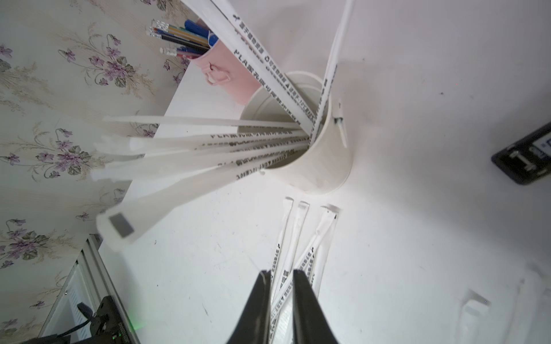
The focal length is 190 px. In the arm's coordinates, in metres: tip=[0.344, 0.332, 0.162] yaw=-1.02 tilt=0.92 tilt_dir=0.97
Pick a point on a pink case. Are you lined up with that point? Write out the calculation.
Pink case: at (221, 66)
Where the gripper would land if lowered vertically: (341, 261)
Gap right in the picture ≈ -0.131 m
Gap up in the picture ≈ 0.251 m
Picture right, in the arm's axes = (cos(yaw), sin(yaw)) = (cos(-1.02), sin(-1.02)) = (0.523, -0.852)
Picture up, in the arm's axes = (-sin(yaw), cos(yaw)) = (0.852, 0.523)
Move = gap right × picture right + gap up × picture up = -0.131 × (0.523, -0.852) + 0.251 × (0.852, 0.523) = (0.145, 0.243) m
Target = tip + move = (0.344, 0.332) + (0.145, 0.243) = (0.489, 0.575) m
Length of the move = √(0.145² + 0.243²) = 0.283 m
Lined up (within 0.02 m)? 0.283 ≥ 0.02, so no
